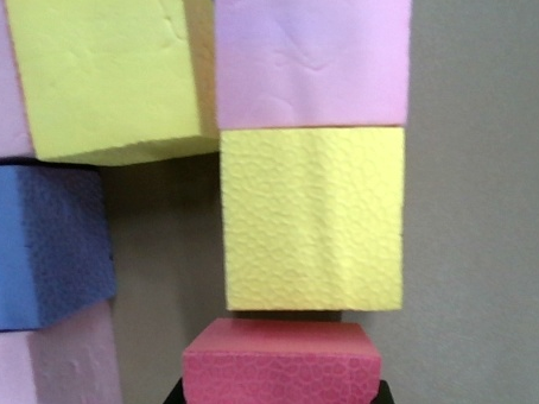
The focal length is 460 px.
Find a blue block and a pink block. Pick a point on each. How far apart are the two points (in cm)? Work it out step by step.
Blue block: pixel (19, 244), depth ~ 15.8 cm
Pink block: pixel (312, 24), depth ~ 14.4 cm
Difference in the image plane ~ 12.3 cm
Depth difference = 15.8 - 14.4 = 1.4 cm
Straight-line distance = sqrt(difference in the image plane**2 + depth difference**2) = sqrt(12.3**2 + 1.4**2) = 12.4 cm
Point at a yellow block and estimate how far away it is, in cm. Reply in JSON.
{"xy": [112, 29], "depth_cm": 14.9}
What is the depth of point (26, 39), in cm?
15.0
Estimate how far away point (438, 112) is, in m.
0.203
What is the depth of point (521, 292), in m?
0.209
